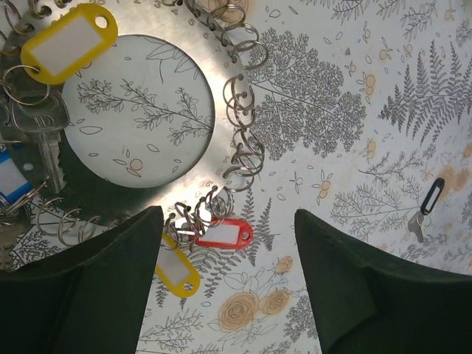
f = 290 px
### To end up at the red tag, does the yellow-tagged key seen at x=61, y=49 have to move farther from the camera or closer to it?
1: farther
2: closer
1

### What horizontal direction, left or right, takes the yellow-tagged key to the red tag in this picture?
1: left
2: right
2

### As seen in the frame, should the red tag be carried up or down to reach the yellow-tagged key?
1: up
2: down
1

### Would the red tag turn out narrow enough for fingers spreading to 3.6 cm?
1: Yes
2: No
1

